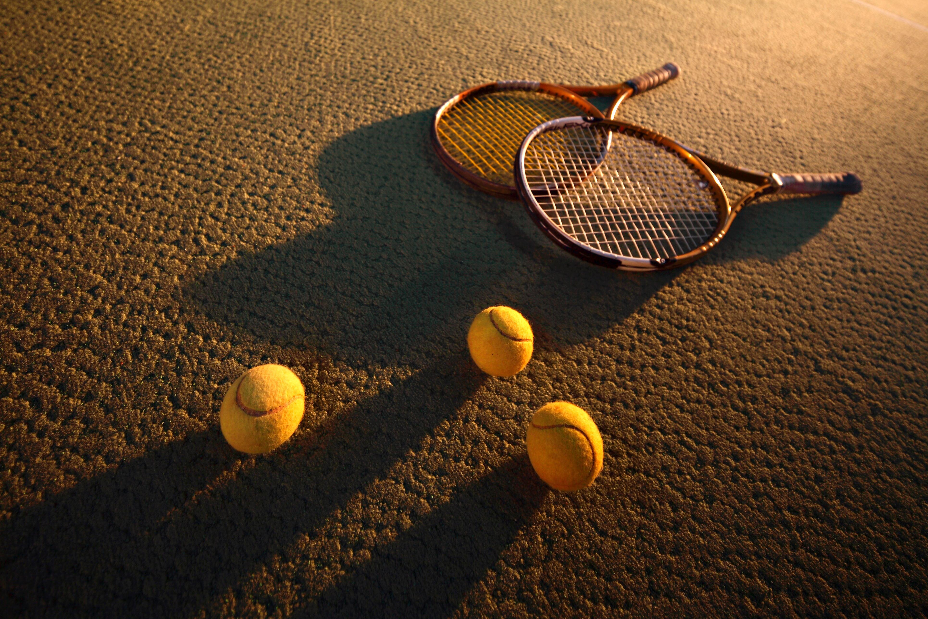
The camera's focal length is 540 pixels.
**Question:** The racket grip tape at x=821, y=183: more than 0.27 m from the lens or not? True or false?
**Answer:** true

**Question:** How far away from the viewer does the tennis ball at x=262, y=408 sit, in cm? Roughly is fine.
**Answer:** 38 cm

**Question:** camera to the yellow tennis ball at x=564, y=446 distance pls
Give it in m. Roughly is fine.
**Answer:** 0.39 m

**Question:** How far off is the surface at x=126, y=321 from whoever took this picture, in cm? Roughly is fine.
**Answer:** 46 cm

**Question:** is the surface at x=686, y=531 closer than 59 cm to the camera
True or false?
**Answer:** true

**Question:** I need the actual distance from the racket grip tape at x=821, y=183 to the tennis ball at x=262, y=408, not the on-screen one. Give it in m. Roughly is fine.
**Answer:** 0.68 m

